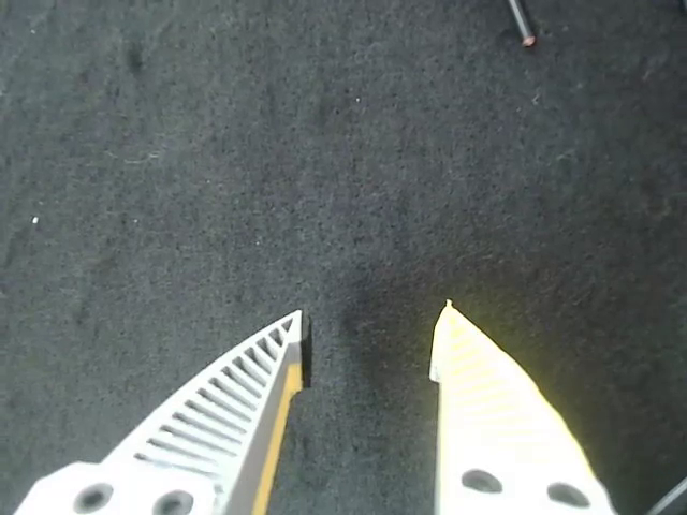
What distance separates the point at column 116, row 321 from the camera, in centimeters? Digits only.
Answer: 15.7
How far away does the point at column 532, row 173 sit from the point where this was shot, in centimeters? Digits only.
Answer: 12.5
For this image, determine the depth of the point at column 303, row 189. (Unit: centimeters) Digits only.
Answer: 14.0
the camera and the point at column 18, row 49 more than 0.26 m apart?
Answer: no
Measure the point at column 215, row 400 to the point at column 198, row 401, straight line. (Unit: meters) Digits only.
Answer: 0.003
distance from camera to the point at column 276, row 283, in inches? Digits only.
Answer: 5.6
